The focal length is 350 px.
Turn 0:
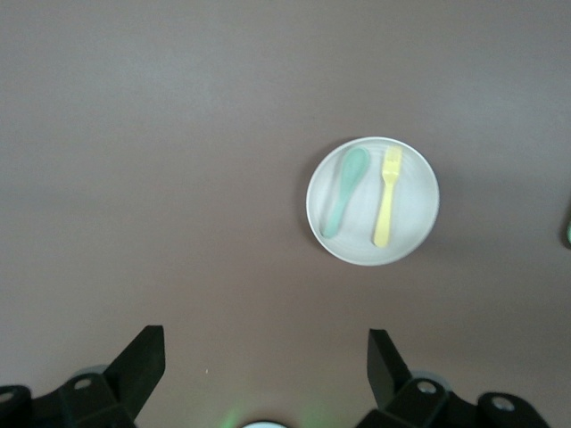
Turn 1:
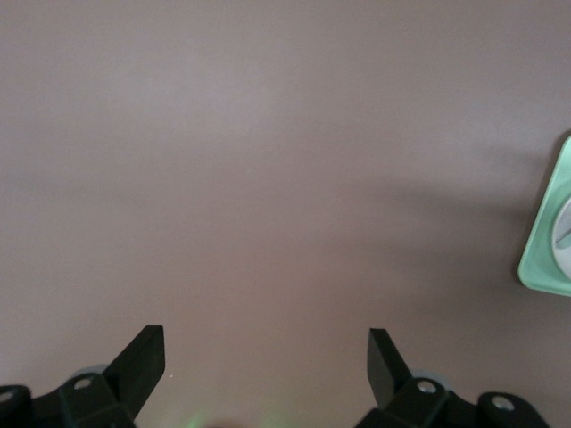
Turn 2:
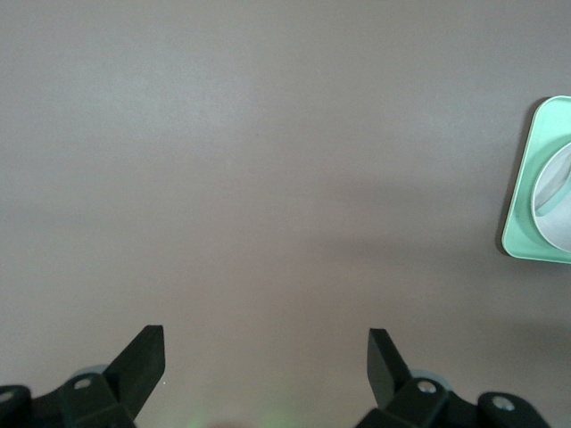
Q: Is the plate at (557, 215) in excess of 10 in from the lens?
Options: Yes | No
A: Yes
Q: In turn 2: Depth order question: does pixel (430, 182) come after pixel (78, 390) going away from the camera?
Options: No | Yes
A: Yes
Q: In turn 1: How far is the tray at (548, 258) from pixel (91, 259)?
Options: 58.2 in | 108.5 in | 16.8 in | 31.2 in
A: 31.2 in
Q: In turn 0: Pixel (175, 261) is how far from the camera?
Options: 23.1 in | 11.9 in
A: 23.1 in
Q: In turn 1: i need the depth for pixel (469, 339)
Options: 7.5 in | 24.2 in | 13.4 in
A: 24.2 in
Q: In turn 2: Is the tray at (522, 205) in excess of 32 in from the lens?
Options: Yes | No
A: No
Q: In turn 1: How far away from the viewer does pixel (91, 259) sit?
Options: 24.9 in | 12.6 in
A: 24.9 in
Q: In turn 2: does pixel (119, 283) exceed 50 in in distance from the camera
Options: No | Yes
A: No
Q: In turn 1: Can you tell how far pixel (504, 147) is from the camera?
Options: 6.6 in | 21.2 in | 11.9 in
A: 21.2 in
